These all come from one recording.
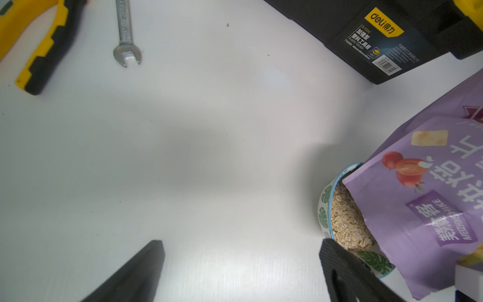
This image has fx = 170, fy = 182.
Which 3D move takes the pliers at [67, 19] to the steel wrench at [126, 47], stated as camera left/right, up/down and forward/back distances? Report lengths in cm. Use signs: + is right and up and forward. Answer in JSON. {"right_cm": 4.4, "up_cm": -1.4, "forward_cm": 2.2}
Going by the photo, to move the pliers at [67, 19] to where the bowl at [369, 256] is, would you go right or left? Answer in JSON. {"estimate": "right"}
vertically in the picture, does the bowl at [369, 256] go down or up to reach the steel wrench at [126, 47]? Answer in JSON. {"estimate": "up"}
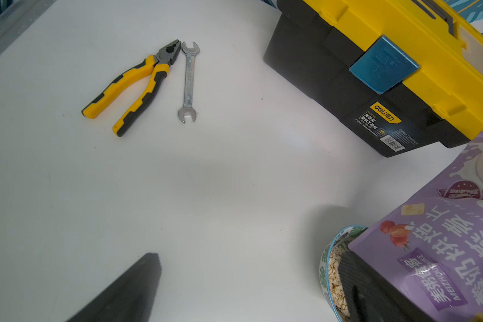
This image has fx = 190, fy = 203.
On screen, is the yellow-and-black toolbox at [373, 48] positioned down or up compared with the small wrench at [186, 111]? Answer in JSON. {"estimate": "up"}
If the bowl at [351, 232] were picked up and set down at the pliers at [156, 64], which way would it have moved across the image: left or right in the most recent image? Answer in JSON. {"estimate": "left"}
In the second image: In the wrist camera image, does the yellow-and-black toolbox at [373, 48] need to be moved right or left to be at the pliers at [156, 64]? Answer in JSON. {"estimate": "left"}
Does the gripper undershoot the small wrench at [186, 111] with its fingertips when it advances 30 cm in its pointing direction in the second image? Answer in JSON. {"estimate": false}
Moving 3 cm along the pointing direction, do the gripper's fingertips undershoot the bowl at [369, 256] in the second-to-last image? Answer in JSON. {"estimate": true}
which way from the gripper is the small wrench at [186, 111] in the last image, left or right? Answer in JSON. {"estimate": "left"}
